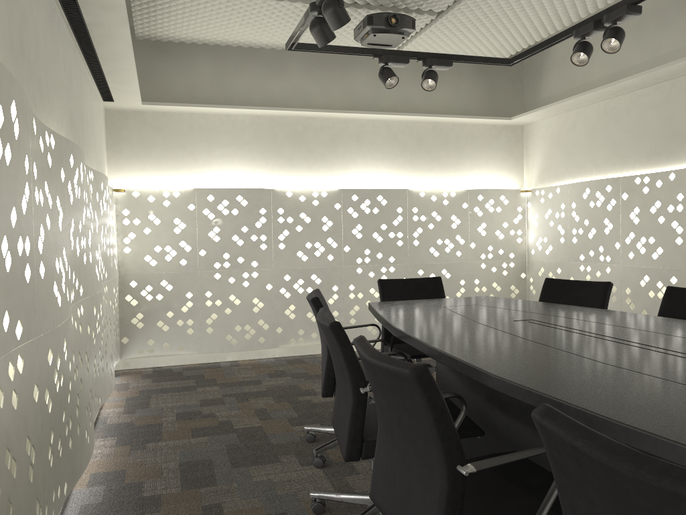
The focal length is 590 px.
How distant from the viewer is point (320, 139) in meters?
5.07

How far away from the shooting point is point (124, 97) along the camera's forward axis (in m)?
4.19

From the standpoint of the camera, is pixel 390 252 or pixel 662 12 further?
pixel 390 252

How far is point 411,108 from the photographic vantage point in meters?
5.31

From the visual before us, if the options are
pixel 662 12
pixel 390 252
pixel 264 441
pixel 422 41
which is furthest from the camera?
pixel 390 252

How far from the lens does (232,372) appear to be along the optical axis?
4497mm

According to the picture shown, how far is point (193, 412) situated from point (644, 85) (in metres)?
3.70

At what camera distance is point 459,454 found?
1.23 meters

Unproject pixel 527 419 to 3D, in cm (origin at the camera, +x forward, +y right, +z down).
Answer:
(192, 60, 52)

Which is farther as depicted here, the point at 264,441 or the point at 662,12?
the point at 662,12

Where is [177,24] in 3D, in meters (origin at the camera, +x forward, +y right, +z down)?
(4.09, -1.14, -1.60)

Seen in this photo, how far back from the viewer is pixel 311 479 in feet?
8.19

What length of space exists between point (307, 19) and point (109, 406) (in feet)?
8.38

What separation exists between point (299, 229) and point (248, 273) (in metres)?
0.59

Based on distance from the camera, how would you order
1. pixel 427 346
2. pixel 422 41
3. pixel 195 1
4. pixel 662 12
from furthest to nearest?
pixel 422 41
pixel 662 12
pixel 195 1
pixel 427 346

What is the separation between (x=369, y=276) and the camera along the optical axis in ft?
16.7

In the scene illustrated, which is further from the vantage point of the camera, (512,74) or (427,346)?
(512,74)

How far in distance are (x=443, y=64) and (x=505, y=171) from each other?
7.44 feet

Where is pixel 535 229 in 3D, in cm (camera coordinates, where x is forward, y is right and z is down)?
(538, 174, -26)

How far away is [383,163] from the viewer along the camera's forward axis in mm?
5243

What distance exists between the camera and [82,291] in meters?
2.67

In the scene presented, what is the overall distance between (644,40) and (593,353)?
132 inches

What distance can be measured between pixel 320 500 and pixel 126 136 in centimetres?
344
